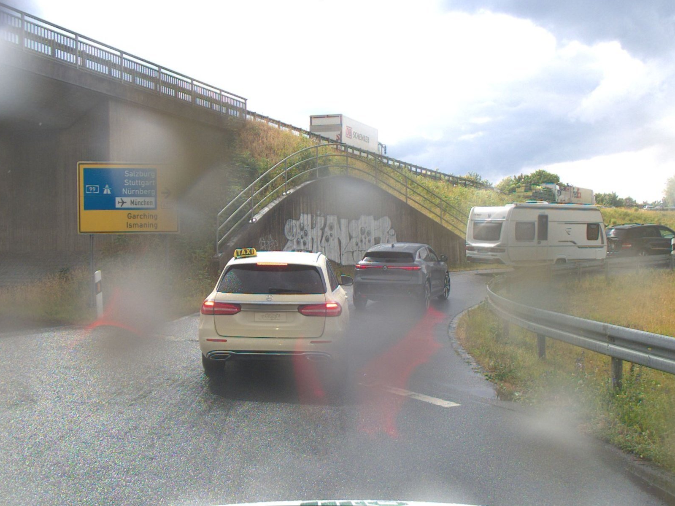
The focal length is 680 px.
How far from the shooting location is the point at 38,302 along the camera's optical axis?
681 inches

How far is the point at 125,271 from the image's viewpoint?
20837 millimetres

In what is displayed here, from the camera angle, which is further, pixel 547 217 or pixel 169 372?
pixel 547 217

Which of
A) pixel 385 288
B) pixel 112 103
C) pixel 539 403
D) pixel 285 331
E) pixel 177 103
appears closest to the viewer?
pixel 539 403

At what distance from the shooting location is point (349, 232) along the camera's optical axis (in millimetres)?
27008

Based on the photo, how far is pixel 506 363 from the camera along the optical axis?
8.46 m

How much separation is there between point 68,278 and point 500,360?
15997mm

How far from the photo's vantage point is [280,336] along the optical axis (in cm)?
758

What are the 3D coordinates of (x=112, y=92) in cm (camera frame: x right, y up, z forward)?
(-743, 503, 2224)

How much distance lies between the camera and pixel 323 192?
25.9 metres

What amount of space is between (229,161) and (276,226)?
4.74m

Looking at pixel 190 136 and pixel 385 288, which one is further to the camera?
pixel 190 136

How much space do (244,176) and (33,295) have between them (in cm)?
987

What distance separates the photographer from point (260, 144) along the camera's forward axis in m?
28.4

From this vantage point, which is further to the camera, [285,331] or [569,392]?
[285,331]

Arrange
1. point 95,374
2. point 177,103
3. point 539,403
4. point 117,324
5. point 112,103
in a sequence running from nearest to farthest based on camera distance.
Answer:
1. point 539,403
2. point 95,374
3. point 117,324
4. point 112,103
5. point 177,103

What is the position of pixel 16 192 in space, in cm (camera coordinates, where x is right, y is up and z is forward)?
(-1147, 206, 2402)

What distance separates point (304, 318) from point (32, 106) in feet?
55.3

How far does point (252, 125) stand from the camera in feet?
98.9

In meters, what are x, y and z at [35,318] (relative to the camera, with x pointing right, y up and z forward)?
(-6.78, -1.41, 15.09)

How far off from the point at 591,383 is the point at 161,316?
381 inches

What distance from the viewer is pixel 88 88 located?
21.2m

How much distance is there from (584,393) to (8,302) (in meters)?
16.2
